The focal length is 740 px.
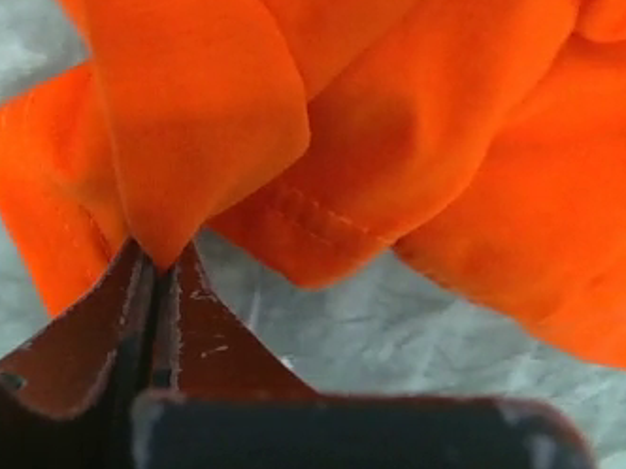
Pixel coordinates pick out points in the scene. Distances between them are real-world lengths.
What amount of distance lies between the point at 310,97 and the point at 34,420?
0.364 feet

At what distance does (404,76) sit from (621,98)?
0.198 ft

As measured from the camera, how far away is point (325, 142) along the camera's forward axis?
0.152 m

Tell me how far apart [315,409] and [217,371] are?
0.049 metres

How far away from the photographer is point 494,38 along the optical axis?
0.493 feet

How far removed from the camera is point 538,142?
17.3cm

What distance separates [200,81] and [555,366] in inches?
5.26

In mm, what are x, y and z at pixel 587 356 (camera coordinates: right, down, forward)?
(68, 30, 202)

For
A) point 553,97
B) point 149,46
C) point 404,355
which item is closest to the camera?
point 149,46

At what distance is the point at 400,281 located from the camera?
18.6 cm

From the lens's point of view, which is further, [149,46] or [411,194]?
[411,194]

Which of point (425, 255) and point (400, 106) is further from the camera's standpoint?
point (425, 255)

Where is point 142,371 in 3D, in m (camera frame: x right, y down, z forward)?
(-0.019, 0.015, 0.083)

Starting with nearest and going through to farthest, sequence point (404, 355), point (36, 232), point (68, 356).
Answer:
point (68, 356) < point (36, 232) < point (404, 355)

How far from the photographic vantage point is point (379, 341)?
19.1cm

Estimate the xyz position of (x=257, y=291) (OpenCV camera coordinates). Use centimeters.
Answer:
(-1.3, 1.3, 17.4)

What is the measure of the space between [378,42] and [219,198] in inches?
1.73

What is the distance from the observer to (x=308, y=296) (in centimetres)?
17.9

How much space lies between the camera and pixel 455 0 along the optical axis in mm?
149

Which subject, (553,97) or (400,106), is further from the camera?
(553,97)

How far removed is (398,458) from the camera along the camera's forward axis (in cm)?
3.4

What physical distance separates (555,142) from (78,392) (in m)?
0.134

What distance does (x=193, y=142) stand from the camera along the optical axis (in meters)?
0.130
